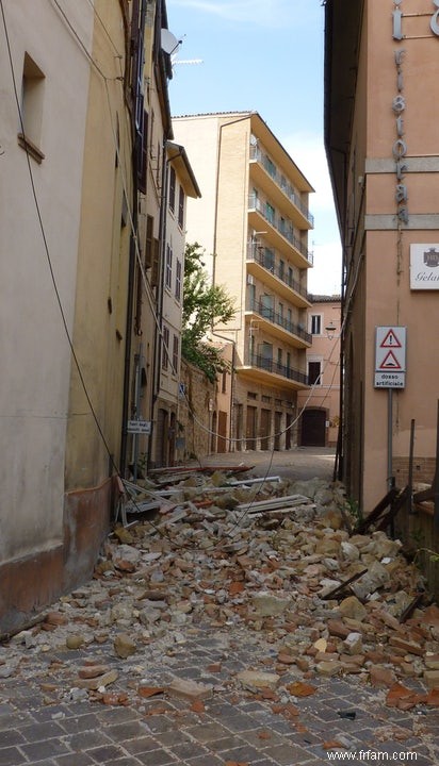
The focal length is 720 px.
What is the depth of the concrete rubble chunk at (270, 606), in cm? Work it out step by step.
Endpoints: (252, 605), (289, 605)
Real size ≈ 33.2 cm
Apparent size = 289 − 252 = 37 px
Depth = focal length × real size / apparent size = 720 × 33.2 / 37 = 646.1 cm
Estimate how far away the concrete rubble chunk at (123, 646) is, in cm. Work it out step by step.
Endpoints: (123, 634), (123, 659)
Real size ≈ 18.4 cm
Apparent size = 659 − 634 = 25 px
Depth = focal length × real size / apparent size = 720 × 18.4 / 25 = 529.9 cm
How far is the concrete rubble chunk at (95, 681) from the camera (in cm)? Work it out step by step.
Endpoints: (76, 686), (118, 676)
Real size ≈ 27.9 cm
Apparent size = √((118 − 76)² + (686 − 676)²) = 43 px
Depth = focal length × real size / apparent size = 720 × 27.9 / 43 = 467.2 cm
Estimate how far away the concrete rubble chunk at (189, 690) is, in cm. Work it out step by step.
Endpoints: (168, 684), (211, 694)
Real size ≈ 27.5 cm
Apparent size = √((211 − 168)² + (694 − 684)²) = 44 px
Depth = focal length × real size / apparent size = 720 × 27.5 / 44 = 450.0 cm
